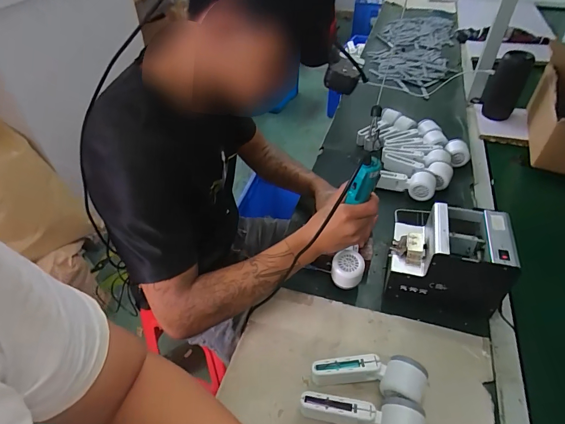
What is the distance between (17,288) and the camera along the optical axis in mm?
210

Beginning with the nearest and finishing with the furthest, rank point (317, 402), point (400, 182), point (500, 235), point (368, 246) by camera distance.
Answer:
1. point (317, 402)
2. point (500, 235)
3. point (368, 246)
4. point (400, 182)

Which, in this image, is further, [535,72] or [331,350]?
[535,72]

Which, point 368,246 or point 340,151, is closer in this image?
point 368,246

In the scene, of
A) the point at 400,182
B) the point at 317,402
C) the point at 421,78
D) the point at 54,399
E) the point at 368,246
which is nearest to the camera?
the point at 54,399

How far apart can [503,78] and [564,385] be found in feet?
2.677

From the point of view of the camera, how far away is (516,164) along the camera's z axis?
0.972 m

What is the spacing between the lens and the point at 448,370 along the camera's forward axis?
1.833ft

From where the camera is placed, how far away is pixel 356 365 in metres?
0.538

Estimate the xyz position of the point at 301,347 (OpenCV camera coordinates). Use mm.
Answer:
(32, 226, 604)

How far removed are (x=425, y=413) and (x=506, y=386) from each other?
0.463 ft

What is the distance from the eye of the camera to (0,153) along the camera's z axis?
1.228 m

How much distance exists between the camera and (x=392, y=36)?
1638 millimetres

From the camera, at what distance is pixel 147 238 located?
1.737 ft

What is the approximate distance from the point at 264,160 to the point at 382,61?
80.8cm

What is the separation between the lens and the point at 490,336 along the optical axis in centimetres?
60.0

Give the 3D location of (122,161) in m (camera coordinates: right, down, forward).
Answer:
(-0.221, -0.069, 0.497)

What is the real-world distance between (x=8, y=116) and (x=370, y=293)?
1299mm

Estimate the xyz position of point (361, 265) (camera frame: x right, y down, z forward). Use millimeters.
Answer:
(141, 94, 640)

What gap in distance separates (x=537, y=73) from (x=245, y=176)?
1326 mm

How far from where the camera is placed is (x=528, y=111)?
1038 millimetres

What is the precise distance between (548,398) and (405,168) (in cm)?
67.4

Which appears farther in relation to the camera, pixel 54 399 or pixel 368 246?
pixel 368 246
